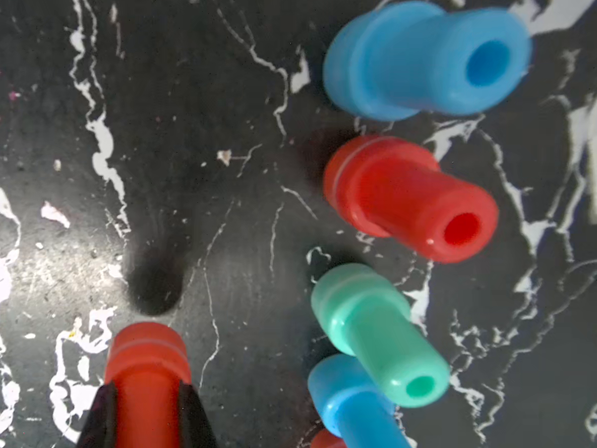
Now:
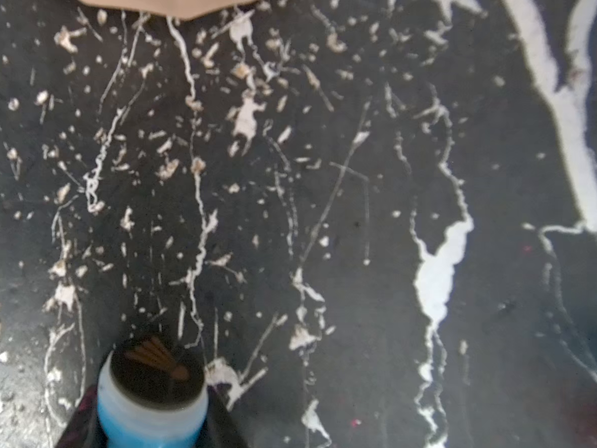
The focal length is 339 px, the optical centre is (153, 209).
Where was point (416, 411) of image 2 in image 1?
[74, 85]
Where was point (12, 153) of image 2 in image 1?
out of view
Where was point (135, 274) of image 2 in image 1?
out of view
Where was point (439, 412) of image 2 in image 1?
[97, 88]
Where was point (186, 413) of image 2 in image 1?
out of view
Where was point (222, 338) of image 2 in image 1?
out of view
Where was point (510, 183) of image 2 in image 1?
out of view
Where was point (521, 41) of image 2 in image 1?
out of view
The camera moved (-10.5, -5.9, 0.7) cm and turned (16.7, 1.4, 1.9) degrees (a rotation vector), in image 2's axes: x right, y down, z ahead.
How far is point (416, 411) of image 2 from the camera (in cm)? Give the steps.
In image 1: (74, 85)
Lens distortion: small, but non-square pixels can throw off triangulation
Depth ≈ 10.0 cm
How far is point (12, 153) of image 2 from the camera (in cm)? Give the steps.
In image 1: out of view, so can't triangulate
Depth ≈ 9.2 cm
